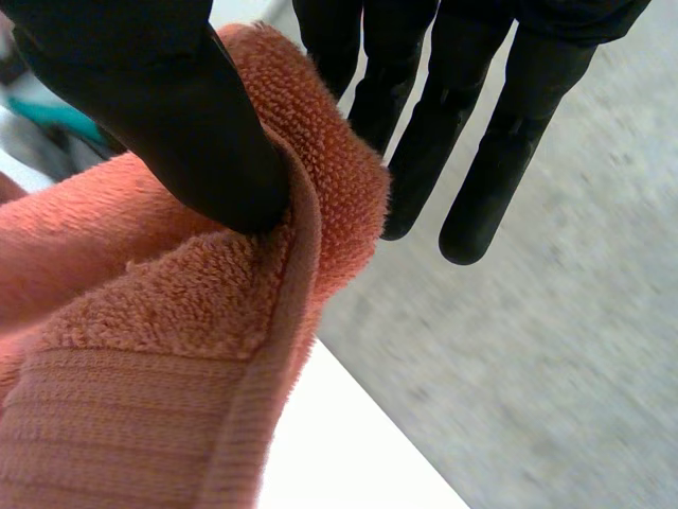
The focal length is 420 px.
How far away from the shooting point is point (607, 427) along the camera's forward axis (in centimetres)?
61.5

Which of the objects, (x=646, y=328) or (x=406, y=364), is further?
(x=406, y=364)

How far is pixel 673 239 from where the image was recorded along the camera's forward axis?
1.986 feet

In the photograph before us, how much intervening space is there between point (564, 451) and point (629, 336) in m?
0.201

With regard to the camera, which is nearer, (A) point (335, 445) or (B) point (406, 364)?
(A) point (335, 445)

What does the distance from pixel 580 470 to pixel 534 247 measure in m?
0.344

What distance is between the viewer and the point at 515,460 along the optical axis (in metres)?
0.660

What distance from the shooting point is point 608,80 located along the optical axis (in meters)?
0.659

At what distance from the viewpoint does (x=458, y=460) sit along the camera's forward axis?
69.4 cm

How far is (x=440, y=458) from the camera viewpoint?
0.705m

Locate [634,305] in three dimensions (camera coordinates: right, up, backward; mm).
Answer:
(446, -82, -617)

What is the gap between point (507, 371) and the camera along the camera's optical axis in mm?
677

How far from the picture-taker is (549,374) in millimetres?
653

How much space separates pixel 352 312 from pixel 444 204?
0.262 meters

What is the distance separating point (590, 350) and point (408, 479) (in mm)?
339

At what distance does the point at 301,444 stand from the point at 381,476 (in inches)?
5.72

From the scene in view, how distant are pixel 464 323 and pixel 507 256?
0.443ft

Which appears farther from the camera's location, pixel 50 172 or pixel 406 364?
pixel 406 364

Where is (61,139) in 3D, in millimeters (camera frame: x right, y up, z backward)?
(-397, 162, -601)

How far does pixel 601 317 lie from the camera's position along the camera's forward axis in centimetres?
63.2

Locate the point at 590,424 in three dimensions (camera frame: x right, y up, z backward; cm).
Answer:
(38.6, -26.2, -62.4)
